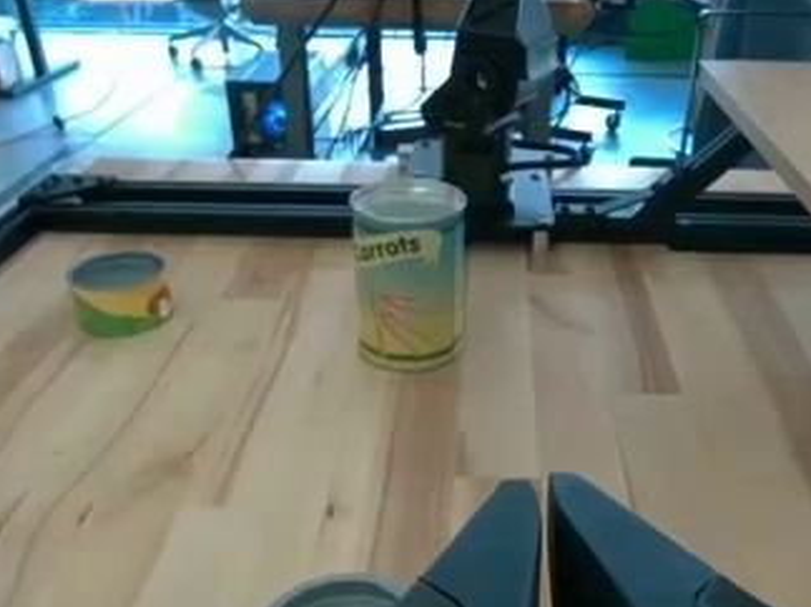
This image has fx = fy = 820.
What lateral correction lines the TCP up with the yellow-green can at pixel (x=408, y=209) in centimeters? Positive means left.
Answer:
4.2
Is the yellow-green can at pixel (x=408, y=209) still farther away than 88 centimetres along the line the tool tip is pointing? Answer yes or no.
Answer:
no
